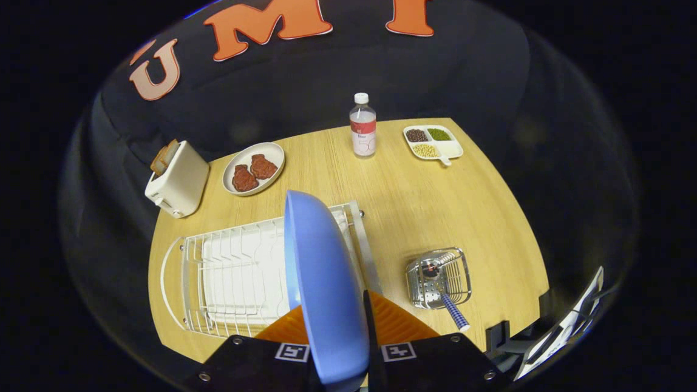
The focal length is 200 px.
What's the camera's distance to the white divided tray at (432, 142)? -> I'd estimate 0.483 meters.
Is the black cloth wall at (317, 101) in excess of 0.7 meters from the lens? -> no
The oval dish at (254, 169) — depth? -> Its depth is about 0.483 meters.
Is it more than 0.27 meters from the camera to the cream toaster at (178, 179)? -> yes
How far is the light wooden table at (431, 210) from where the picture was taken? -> The camera is 0.391 meters from the light wooden table at (431, 210).
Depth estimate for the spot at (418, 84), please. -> Close to 0.494 meters.
